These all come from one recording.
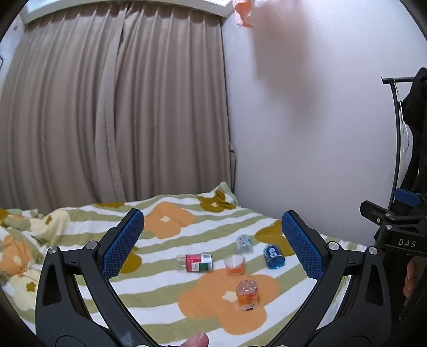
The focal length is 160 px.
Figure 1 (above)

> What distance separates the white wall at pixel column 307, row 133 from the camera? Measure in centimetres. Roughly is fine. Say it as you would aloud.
Eighty-eight centimetres
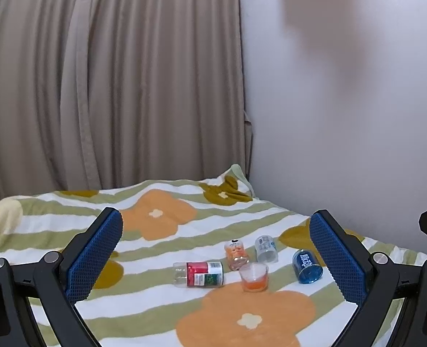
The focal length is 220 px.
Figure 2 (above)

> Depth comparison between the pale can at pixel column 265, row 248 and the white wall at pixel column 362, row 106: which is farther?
The white wall
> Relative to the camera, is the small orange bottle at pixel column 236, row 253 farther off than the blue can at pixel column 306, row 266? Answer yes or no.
Yes
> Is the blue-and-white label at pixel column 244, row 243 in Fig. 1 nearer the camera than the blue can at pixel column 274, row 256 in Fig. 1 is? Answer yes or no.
No
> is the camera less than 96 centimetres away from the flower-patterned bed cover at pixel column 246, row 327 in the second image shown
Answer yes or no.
Yes
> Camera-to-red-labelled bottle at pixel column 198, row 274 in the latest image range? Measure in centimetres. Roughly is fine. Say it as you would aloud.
Fifty-three centimetres
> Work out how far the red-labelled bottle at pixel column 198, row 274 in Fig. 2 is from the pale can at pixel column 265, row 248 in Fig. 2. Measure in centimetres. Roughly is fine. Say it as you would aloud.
Twenty-one centimetres
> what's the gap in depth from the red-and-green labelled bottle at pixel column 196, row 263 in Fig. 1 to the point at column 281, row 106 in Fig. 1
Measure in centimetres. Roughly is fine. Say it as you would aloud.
Fifty-three centimetres
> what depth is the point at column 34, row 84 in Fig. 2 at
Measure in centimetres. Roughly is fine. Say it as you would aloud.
Eighty-seven centimetres
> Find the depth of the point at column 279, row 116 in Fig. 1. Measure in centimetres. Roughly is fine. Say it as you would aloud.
One hundred five centimetres
